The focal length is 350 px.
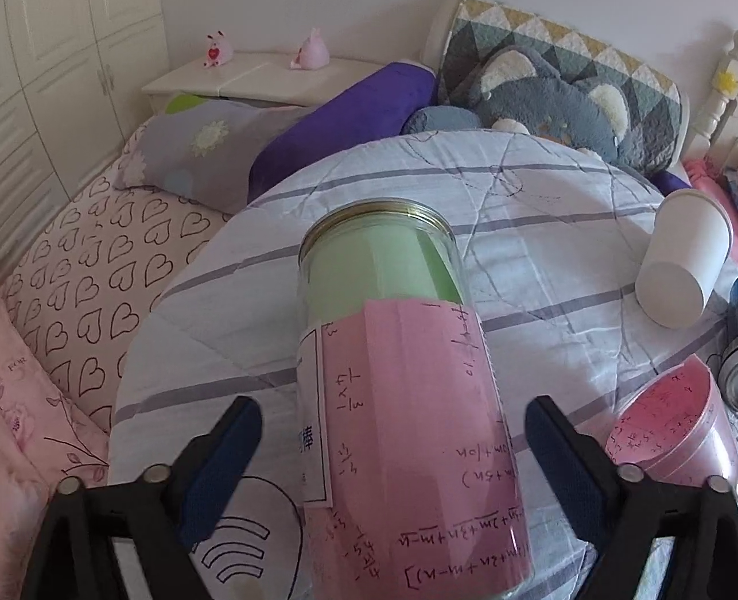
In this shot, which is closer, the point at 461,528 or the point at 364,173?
the point at 461,528

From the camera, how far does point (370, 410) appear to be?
0.09 meters

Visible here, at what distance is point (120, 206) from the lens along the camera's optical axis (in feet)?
2.77

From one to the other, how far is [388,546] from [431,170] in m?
0.24

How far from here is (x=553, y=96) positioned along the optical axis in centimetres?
60.0

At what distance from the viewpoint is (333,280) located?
4.45 inches

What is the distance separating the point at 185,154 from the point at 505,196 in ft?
2.91

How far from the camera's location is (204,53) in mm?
1214

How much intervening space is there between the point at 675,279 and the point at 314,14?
1341 millimetres

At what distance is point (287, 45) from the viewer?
3.538 feet

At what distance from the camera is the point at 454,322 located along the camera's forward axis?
0.332 ft

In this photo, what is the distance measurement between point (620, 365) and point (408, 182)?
0.18m

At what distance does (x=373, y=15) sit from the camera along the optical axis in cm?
88.9

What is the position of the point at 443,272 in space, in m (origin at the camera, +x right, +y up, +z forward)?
(0.025, 0.009, 0.116)

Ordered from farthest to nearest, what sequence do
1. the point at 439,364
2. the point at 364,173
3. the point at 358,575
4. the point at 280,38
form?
1. the point at 280,38
2. the point at 364,173
3. the point at 439,364
4. the point at 358,575

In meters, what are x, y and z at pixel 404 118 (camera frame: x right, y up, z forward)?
(0.069, 0.371, 0.654)

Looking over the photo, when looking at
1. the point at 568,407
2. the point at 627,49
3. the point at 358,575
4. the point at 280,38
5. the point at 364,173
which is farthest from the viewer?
the point at 280,38

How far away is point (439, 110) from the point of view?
68.4cm

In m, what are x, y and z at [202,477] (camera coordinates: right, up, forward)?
(-0.039, -0.041, 0.068)

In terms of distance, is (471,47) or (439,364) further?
(471,47)

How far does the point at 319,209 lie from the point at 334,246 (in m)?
0.10

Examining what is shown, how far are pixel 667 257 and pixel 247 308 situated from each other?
0.24 meters

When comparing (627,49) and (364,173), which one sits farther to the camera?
(627,49)
